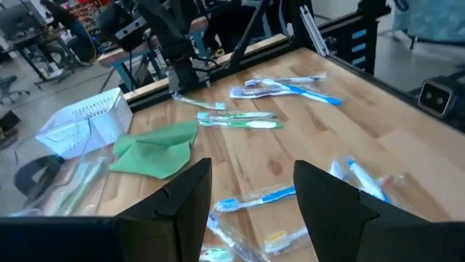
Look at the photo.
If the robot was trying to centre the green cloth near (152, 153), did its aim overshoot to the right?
yes
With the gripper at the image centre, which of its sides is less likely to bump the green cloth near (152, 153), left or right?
right
